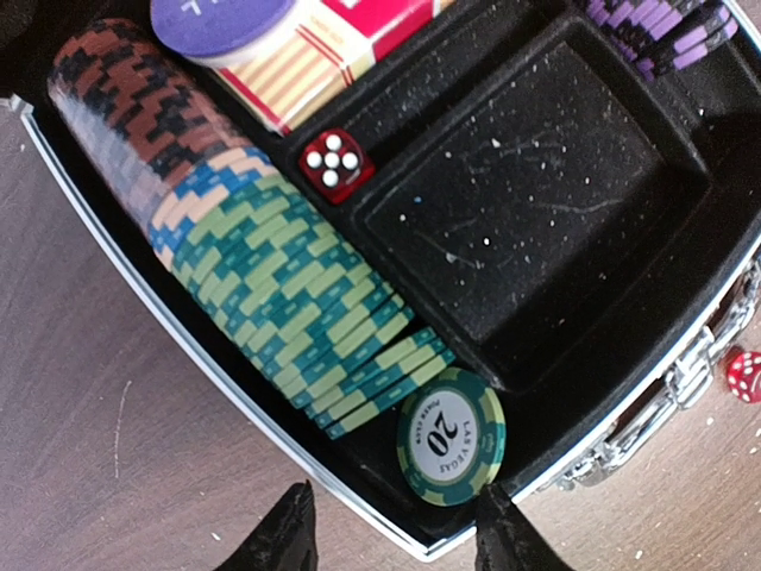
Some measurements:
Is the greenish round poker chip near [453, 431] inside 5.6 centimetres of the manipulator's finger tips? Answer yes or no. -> yes
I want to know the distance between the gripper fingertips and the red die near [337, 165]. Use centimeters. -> 8.9 centimetres
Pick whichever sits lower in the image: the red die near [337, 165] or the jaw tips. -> the jaw tips
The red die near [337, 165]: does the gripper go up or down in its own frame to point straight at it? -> up
